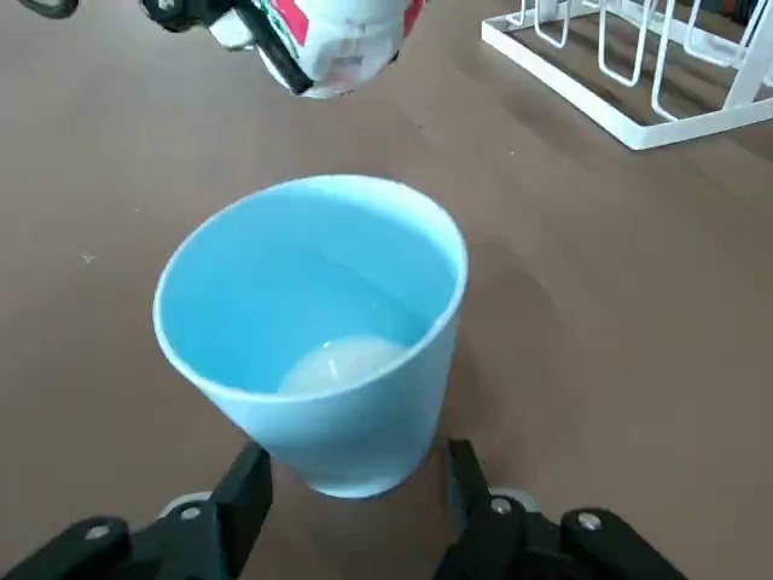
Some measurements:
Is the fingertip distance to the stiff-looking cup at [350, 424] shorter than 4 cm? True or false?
false
